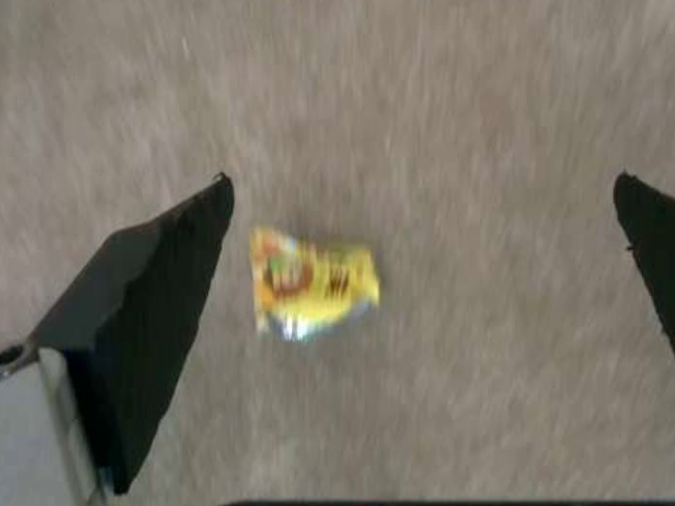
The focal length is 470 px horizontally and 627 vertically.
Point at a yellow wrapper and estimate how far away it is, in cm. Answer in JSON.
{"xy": [312, 281], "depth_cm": 33.1}
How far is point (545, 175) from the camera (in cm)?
33.3
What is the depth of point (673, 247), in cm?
9.9
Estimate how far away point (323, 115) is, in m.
0.385
